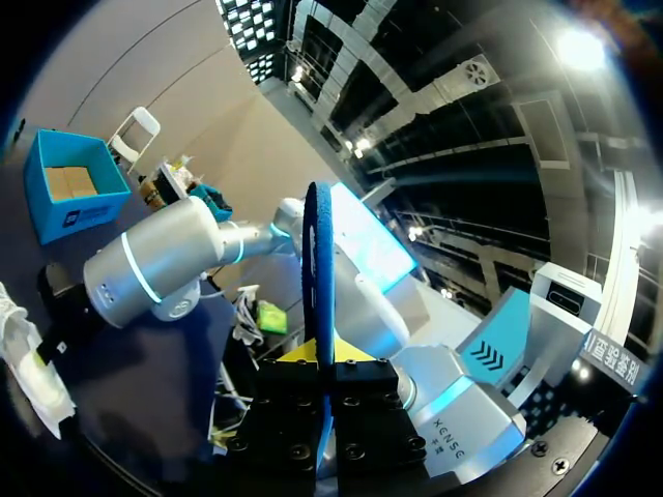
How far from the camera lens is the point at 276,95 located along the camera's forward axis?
18.325 ft

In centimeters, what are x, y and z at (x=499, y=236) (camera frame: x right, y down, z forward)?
(383.4, -38.6, 384.4)

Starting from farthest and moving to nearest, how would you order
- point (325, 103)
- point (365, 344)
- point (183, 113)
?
point (325, 103) → point (183, 113) → point (365, 344)

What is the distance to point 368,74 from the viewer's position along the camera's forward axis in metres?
3.72

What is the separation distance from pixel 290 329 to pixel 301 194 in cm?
135.2

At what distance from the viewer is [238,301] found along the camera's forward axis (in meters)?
1.53

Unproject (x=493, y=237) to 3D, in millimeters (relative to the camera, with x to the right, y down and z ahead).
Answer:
(3799, -373, 4041)

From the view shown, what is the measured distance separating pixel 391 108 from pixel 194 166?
435.4 cm

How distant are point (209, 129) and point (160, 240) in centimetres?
256.7

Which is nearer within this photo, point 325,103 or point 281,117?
point 281,117

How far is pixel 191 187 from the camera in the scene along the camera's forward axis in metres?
1.46

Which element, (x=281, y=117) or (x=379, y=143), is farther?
(x=379, y=143)

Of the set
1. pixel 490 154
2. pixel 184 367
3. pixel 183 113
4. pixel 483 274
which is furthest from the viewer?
pixel 483 274

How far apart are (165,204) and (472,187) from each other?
16.962ft

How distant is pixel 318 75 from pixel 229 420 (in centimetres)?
718.3

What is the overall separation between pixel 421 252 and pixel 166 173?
703.2 centimetres

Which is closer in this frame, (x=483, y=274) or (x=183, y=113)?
(x=183, y=113)

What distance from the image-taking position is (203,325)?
69.1 centimetres

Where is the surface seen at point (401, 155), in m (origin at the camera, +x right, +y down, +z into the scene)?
(1.898, -2.593, 5.180)

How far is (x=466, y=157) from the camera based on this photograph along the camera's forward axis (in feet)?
11.65

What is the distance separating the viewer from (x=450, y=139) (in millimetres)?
3577

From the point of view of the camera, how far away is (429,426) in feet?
0.85

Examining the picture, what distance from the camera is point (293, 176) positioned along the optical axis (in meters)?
2.15
